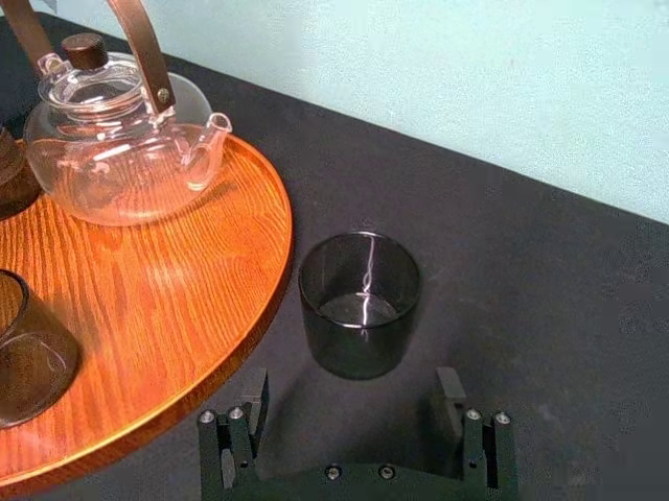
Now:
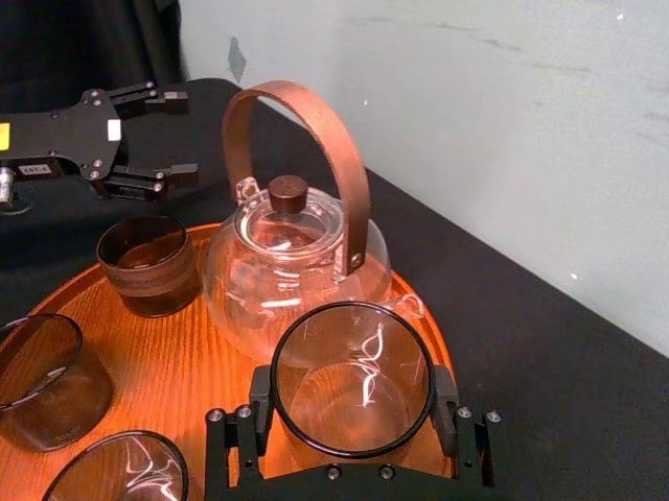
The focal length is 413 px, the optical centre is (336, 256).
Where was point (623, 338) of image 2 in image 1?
[432, 149]
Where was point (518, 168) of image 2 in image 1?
[321, 19]
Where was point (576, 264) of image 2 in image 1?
[387, 98]
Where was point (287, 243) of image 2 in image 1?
[100, 97]
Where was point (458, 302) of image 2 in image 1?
[295, 151]
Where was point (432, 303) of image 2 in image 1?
[272, 156]
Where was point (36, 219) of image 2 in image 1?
out of view
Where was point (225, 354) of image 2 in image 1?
[77, 233]
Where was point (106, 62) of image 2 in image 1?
out of view
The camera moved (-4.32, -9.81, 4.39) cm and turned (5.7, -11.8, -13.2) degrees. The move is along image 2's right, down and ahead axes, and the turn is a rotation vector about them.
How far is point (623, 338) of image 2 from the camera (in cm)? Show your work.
Match in image 1: (432, 149)
Lens distortion: small
With the camera's turn undone = (432, 149) rotated by (-5.7, 11.8, 13.2) degrees = (543, 221)
Disparity in y = 221 - 338 = -117 px
Pixels from centre = 221 - 256 = -35 px
Depth = (focal length * move down - pixels from centre * move ahead) / disparity = (413 * (-9.81) - (-35) * 4.39) / (-117) = (-4051.53 - (-153.65)) / (-117) = -3897.88 / (-117) = 33.3 cm
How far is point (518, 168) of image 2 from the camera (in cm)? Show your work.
Match in image 1: (321, 19)
Lens distortion: small
With the camera's turn undone = (321, 19) rotated by (-5.7, 11.8, 13.2) degrees = (454, 78)
Disparity in y = 78 - 168 = -90 px
Pixels from centre = 78 - 256 = -178 px
Depth = (focal length * move down - pixels from centre * move ahead) / disparity = (413 * (-9.81) - (-178) * 4.39) / (-90) = (-4051.53 - (-781.42)) / (-90) = -3270.11 / (-90) = 36.3 cm
